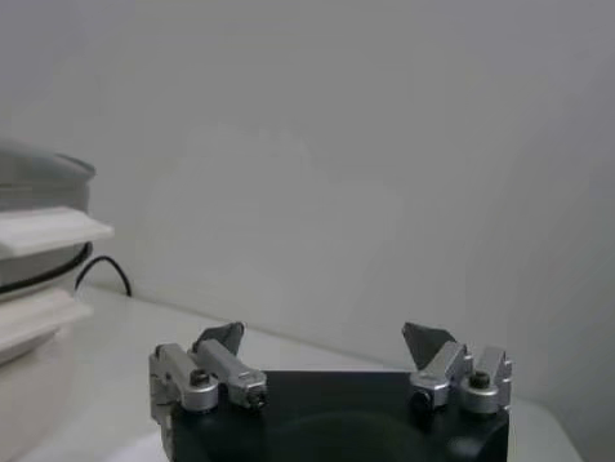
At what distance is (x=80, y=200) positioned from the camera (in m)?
0.328

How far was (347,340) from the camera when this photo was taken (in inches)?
23.41

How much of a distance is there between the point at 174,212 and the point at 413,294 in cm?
36.0

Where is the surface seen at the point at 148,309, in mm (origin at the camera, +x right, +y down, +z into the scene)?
(-237, 116, 628)

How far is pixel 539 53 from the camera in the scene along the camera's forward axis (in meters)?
0.485

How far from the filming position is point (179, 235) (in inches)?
24.60

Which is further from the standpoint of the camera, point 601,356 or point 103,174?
point 103,174

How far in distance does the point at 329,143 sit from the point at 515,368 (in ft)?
1.255

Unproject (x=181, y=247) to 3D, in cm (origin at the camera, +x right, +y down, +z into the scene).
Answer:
(-18.9, 2.4, 62.7)

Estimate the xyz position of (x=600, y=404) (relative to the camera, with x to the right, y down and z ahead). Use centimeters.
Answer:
(37.5, 22.2, 53.8)

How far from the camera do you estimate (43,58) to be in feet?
2.099

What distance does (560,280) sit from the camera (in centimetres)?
52.2

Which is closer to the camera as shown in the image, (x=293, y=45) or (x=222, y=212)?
(x=293, y=45)

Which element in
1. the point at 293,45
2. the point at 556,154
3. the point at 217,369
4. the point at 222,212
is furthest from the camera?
the point at 222,212

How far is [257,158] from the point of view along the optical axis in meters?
0.583

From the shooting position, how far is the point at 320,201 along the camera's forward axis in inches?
22.44

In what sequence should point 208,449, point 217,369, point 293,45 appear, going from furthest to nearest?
point 293,45, point 217,369, point 208,449

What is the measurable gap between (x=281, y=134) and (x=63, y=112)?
352 mm

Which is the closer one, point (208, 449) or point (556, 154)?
point (208, 449)

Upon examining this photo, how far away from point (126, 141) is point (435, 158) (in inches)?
17.40

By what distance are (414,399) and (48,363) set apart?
30.2cm

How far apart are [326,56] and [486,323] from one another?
403mm

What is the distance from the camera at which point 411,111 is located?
20.67 inches
